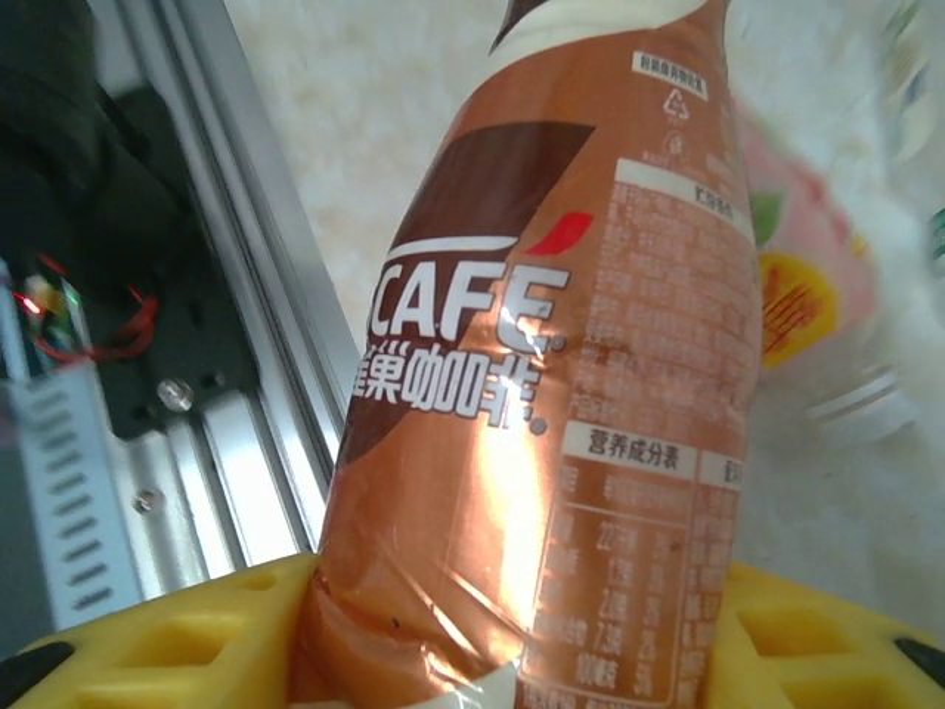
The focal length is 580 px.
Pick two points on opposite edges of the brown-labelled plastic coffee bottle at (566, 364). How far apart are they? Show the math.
Physical span: about 4.8 cm
Edges: (368, 325), (750, 400)
Apparent span = sqrt((750 - 368)^2 + (400 - 325)^2) = 389 px
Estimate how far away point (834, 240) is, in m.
0.20
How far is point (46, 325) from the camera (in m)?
0.29
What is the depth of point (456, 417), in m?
0.06
